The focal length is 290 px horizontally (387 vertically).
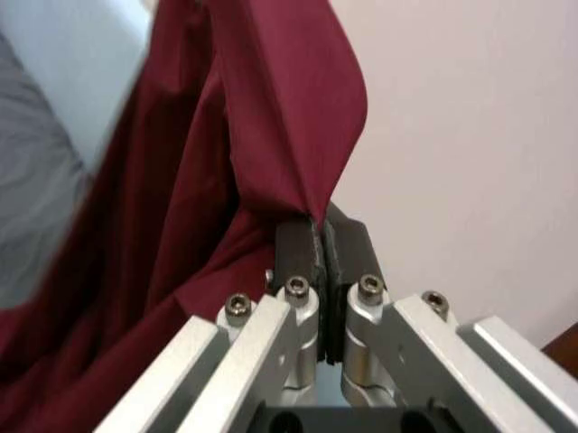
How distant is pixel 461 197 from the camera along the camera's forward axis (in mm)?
582

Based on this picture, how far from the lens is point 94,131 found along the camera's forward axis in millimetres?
838

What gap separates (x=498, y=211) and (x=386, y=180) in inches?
8.31

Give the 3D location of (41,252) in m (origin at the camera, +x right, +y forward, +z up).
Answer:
(-0.521, 0.615, -0.054)

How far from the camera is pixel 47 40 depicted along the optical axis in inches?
34.50

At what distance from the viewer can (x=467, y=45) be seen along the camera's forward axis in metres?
0.530

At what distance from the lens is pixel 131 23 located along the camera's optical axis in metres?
0.754

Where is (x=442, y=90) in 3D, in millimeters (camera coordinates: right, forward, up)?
(304, 565, 187)

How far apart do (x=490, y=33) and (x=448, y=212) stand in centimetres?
25.3

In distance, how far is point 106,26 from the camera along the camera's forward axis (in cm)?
77.5

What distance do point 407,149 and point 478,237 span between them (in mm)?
192

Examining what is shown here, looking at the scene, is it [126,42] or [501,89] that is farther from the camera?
[126,42]

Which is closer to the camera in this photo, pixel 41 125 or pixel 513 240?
pixel 513 240

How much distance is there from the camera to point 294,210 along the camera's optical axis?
0.400 feet

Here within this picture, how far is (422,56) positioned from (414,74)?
28 mm

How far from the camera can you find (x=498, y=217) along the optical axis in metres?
0.557

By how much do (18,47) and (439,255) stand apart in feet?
4.338

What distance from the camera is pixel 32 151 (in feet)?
2.461

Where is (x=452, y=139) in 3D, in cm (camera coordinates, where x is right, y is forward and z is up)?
(32.8, 57.1, 11.7)

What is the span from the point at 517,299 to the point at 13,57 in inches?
57.15
